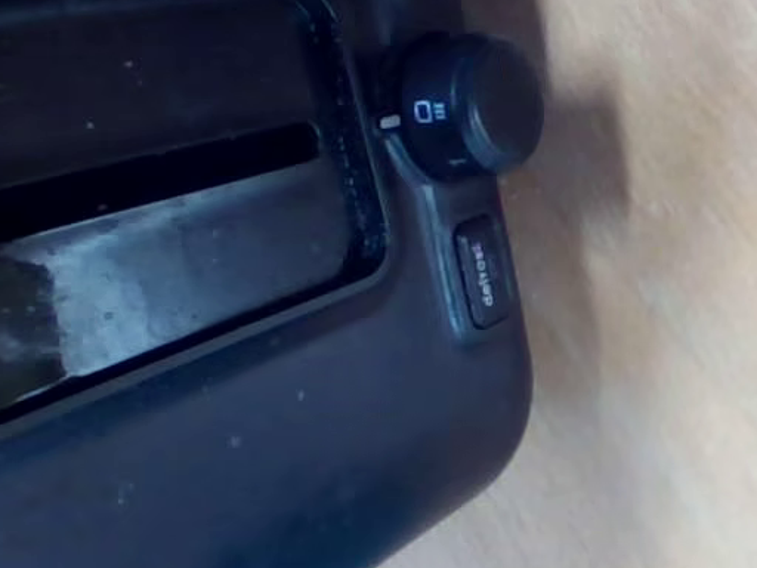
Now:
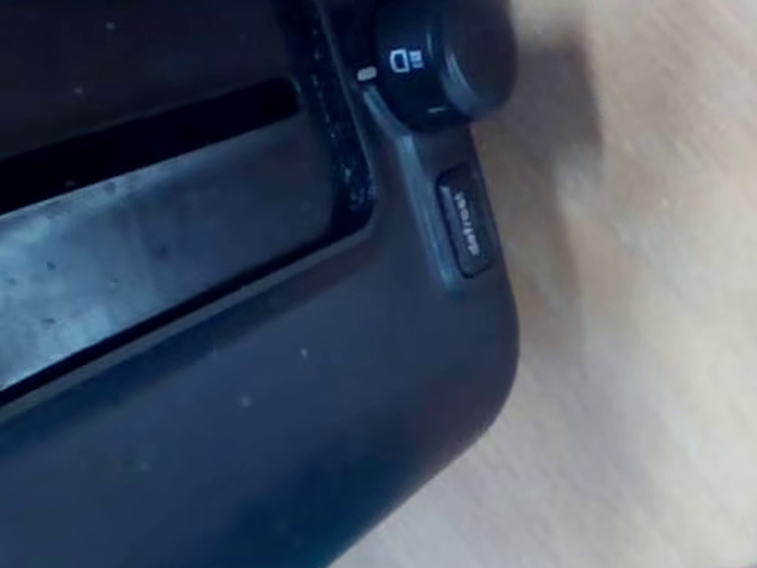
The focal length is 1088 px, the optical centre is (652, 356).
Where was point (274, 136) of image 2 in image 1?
[289, 180]
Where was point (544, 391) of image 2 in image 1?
[558, 445]
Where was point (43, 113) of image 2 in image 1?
[51, 146]
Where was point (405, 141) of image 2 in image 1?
[425, 190]
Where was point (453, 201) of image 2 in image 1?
[470, 252]
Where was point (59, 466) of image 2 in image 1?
[31, 497]
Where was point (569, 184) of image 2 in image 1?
[595, 240]
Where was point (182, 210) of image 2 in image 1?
[186, 248]
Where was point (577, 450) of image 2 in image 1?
[587, 508]
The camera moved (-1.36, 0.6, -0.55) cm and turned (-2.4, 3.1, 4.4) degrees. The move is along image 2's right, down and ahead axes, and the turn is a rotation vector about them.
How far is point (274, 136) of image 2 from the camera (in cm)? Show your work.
Same point in image 1: (289, 180)
Lens distortion: small
Corrected for the turn = (289, 180) rotated by (2.4, -3.1, -4.4) degrees = (205, 160)
Parallax in x = 205 - 274 = -69 px
Pixels from centre = 205 - 652 = -447 px
Depth = (focal length * move right - pixels from centre * move ahead) / parallax = (1088 * (-1.36) - (-447) * (-0.55)) / (-69) = (-1479.68 - 245.85) / (-69) = -1725.53 / (-69) = 25.0 cm
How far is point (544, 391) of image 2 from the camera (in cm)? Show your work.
Same point in image 1: (558, 445)
Lens distortion: small
Corrected for the turn = (558, 445) rotated by (2.4, -3.1, -4.4) degrees = (504, 409)
Parallax in x = 504 - 544 = -40 px
Pixels from centre = 504 - 652 = -148 px
Depth = (focal length * move right - pixels from centre * move ahead) / parallax = (1088 * (-1.36) - (-148) * (-0.55)) / (-40) = (-1479.68 - 81.4) / (-40) = -1561.08 / (-40) = 39.0 cm
